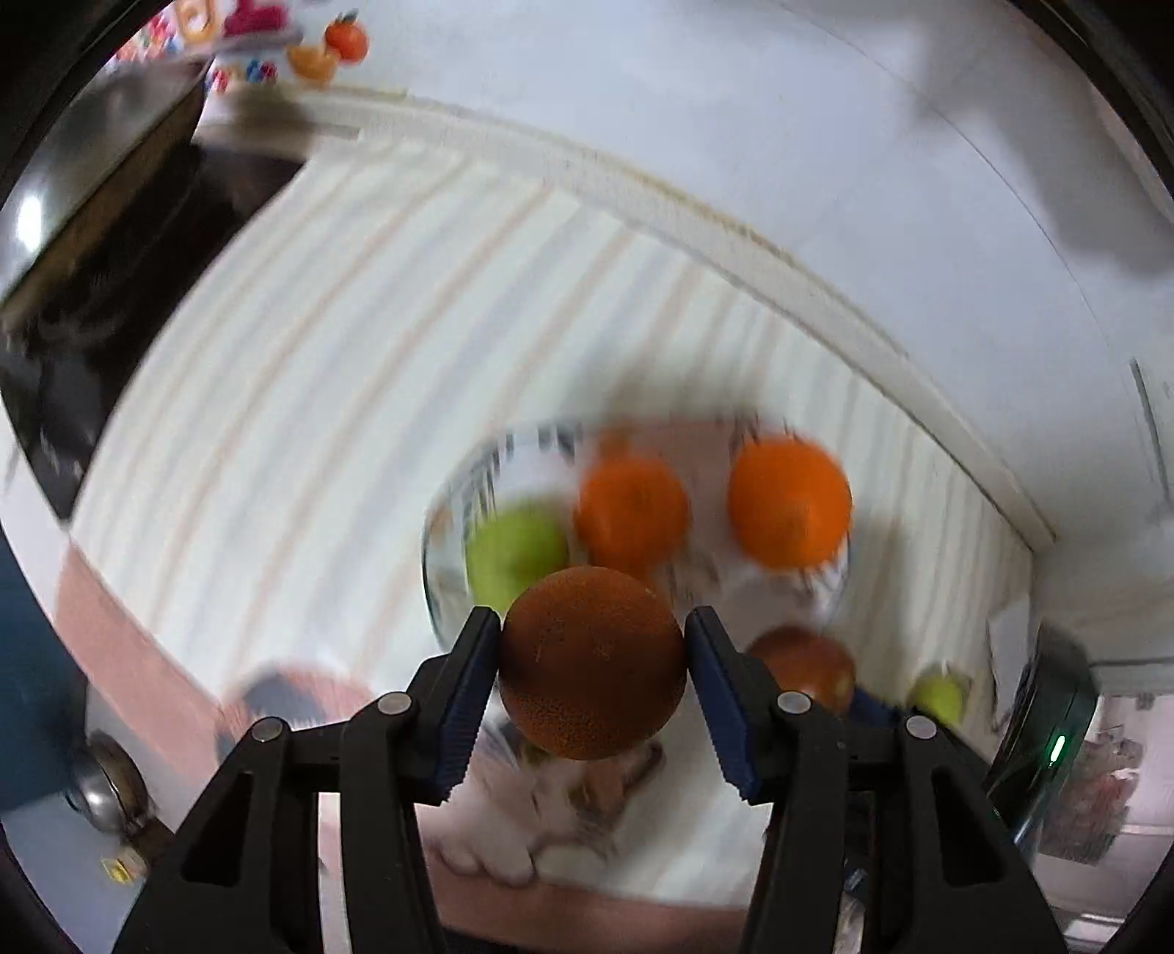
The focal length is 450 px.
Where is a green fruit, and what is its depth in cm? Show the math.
Pixel: (519, 544)
Edges: (470, 588), (555, 519)
Size in pixels = √((555 - 470)² + (588 - 519)²) = 109 px
Actual size ≈ 5.3 cm
Depth = focal length · actual size / size in pixels = 450 · 5.3 / 109 = 21.9 cm
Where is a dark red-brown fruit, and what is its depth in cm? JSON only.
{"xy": [593, 650], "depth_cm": 10.1}
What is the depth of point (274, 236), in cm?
25.9
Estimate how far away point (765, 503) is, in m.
0.234
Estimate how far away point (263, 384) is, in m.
0.244
